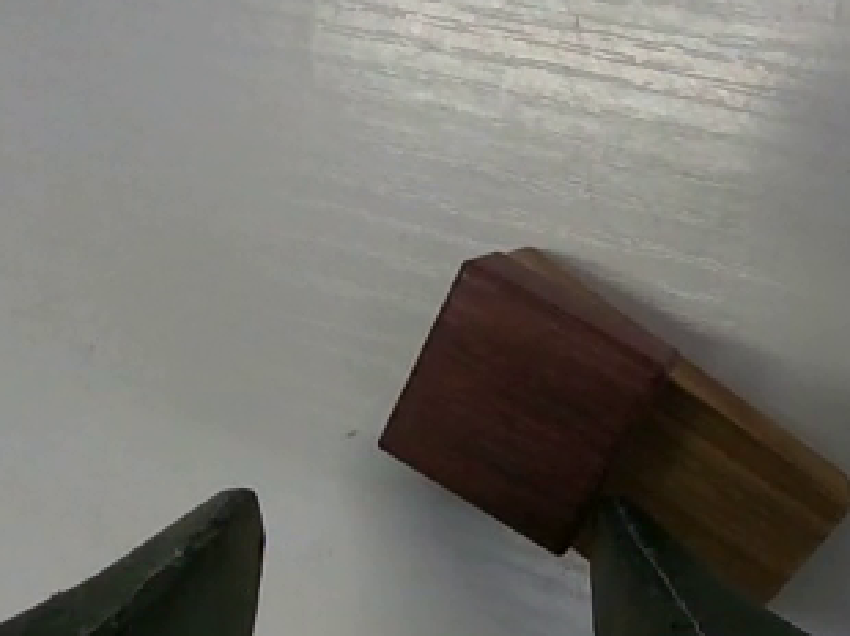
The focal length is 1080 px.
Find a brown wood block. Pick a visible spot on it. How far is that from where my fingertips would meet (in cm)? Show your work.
Where the fingertips would meet: pixel (420, 522), depth ≈ 14.9 cm
Brown wood block: pixel (544, 404), depth ≈ 13.8 cm
Ahead = object depth - fingertip depth = 13.8 - 14.9 = -1.1 cm
Right of the fingertips ≈ 1.6 cm
Down from the fingertips ≈ -1.6 cm
Distance = √(ahead² + right² + down²) = √((-1.1)² + 1.6² + (-1.6)²) = 2.5 cm
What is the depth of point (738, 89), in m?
0.149
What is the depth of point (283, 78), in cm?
17.1
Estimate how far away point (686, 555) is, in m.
0.118
